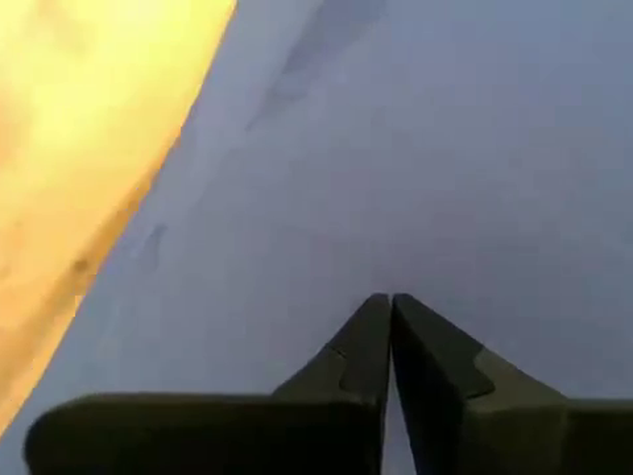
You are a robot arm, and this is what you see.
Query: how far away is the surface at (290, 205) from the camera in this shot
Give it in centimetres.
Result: Approximately 12.8 cm.
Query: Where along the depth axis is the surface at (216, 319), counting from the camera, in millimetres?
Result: Approximately 129 mm.
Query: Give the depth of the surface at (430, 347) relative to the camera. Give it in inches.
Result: Approximately 2.9 in.
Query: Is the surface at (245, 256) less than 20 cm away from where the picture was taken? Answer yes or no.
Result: Yes.
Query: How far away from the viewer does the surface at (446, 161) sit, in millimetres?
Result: Approximately 115 mm.
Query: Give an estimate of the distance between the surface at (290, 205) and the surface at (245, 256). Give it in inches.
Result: Approximately 0.8 in.
